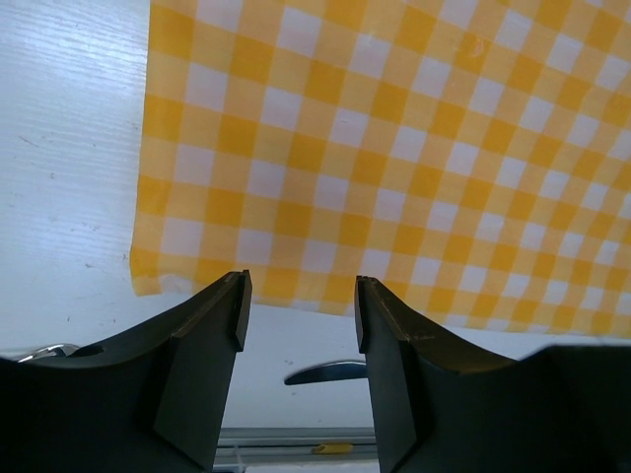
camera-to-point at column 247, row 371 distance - 0.359 metres
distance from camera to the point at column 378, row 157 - 0.302 metres
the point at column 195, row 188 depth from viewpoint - 0.267 metres
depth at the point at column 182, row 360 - 0.086 metres
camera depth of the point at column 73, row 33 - 0.231 metres
